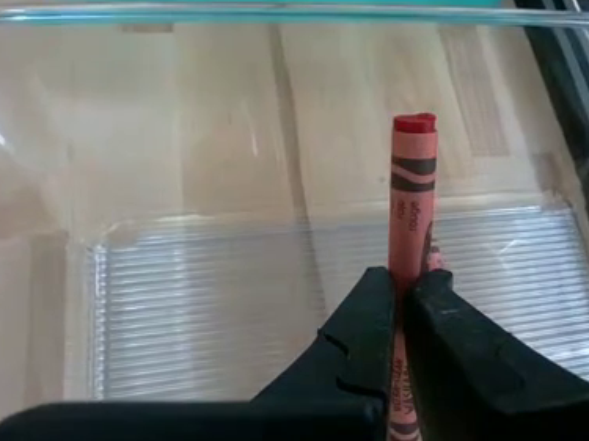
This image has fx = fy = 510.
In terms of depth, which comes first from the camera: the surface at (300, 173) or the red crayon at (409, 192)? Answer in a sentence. From the camera's viewpoint, the closer of the surface at (300, 173) and the red crayon at (409, 192) is the red crayon at (409, 192).
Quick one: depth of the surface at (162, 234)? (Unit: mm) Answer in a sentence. The camera's distance to the surface at (162, 234) comes out to 208 mm.
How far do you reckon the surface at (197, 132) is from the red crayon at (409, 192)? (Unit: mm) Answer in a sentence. The surface at (197, 132) and the red crayon at (409, 192) are 148 mm apart.
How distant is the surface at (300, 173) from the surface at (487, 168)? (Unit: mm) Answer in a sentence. A string stretched from the surface at (487, 168) to the surface at (300, 173) would measure 88 mm.
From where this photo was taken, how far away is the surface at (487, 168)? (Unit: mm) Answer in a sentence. The camera is separated from the surface at (487, 168) by 232 mm.
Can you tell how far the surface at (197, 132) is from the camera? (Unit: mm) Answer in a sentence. In camera coordinates, the surface at (197, 132) has a depth of 225 mm.
